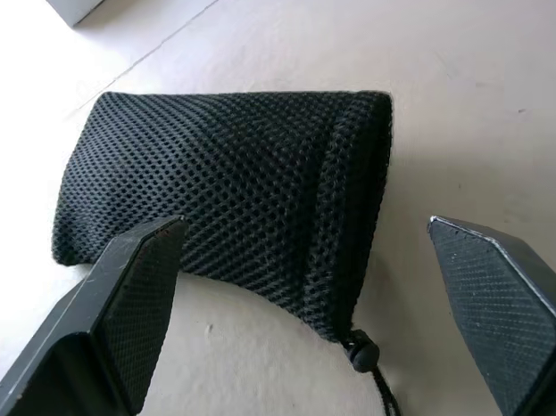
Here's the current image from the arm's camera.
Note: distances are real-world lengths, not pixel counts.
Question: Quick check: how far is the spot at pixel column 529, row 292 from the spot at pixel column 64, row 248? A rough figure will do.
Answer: 174 mm

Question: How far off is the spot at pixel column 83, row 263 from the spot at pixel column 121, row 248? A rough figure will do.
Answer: 106 mm

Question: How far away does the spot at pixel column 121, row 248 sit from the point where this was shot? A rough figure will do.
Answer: 72 mm

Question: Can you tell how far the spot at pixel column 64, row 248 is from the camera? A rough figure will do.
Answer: 160 mm

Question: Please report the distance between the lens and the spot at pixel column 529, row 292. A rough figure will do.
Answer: 62 mm

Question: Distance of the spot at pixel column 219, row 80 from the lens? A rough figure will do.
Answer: 205 mm

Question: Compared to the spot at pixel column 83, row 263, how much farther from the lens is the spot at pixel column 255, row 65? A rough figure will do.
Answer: 41 mm

